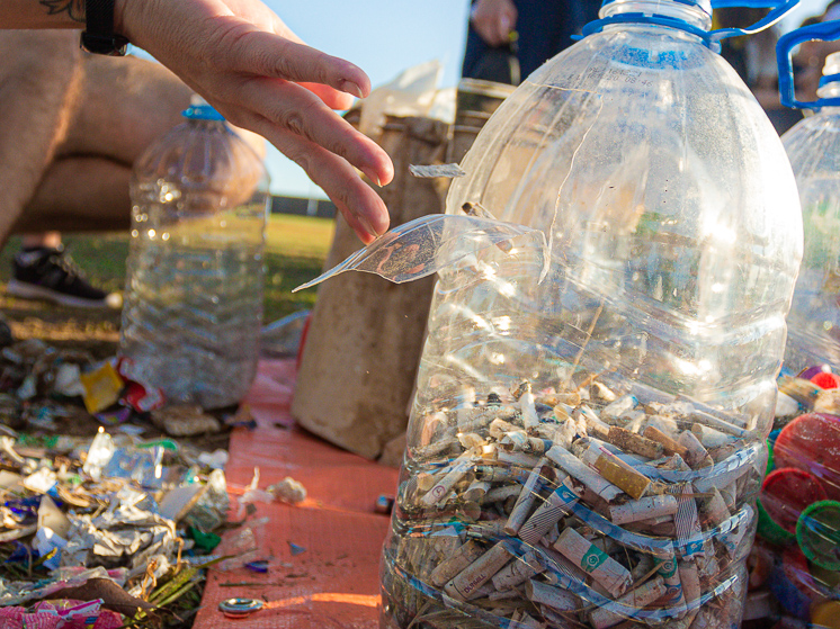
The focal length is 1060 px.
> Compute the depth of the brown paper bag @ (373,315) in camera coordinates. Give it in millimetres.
~811 mm
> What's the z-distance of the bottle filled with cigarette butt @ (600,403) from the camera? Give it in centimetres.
~47 cm
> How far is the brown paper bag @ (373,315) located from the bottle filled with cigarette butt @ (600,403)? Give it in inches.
~14 in
